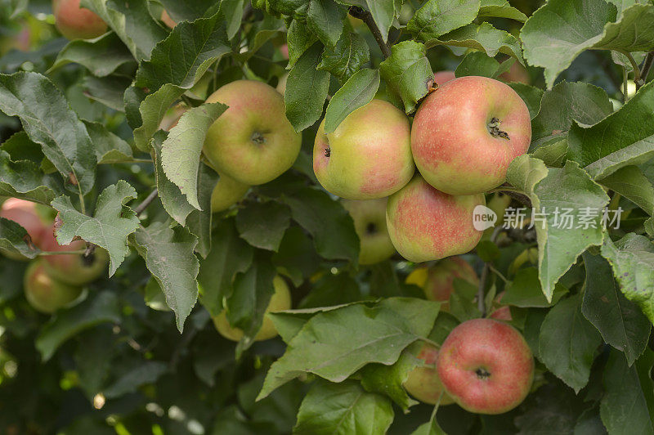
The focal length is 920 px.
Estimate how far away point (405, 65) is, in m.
0.486
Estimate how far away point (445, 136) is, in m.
0.476
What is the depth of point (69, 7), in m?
0.751
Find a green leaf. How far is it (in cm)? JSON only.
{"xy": [350, 347], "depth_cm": 57.5}
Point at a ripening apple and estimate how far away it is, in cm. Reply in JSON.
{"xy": [469, 134], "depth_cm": 47.6}
